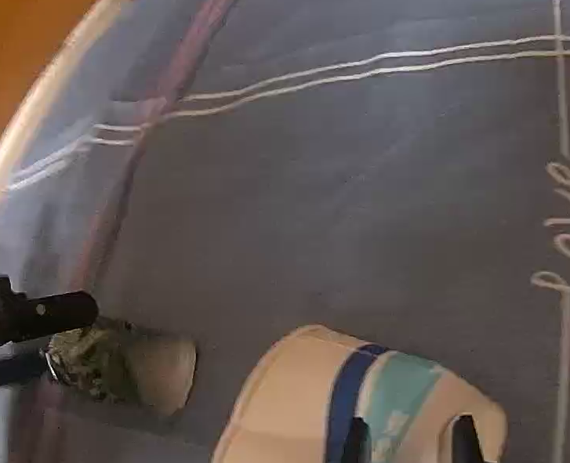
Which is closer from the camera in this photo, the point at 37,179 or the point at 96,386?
the point at 96,386

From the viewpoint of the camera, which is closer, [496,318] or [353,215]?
[496,318]

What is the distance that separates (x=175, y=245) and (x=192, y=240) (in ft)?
0.05

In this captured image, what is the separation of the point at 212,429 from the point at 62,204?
277 millimetres

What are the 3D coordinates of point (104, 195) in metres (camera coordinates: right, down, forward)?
(-0.143, -0.032, 0.361)

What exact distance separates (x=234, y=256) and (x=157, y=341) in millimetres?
63

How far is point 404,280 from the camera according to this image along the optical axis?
0.19 meters

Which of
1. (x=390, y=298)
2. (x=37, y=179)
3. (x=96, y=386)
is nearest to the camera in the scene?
(x=390, y=298)

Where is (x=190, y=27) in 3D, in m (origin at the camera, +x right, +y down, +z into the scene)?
(-0.104, -0.202, 0.445)

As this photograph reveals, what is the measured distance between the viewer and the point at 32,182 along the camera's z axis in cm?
48.0

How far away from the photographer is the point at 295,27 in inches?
13.65

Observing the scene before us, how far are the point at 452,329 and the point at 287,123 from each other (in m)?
0.17

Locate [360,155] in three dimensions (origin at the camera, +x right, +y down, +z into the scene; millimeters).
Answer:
(37, -39, 242)

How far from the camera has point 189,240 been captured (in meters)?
0.28

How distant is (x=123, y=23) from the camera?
0.58 meters

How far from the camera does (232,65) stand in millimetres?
362

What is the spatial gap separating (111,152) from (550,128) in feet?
1.08

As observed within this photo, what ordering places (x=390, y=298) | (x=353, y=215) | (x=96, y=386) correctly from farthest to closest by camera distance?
(x=96, y=386), (x=353, y=215), (x=390, y=298)

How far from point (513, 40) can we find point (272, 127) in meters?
0.15

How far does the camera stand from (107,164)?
382 mm

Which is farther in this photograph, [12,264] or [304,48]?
[12,264]

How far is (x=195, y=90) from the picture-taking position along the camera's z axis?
0.37 metres

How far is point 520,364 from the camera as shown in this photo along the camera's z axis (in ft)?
0.50
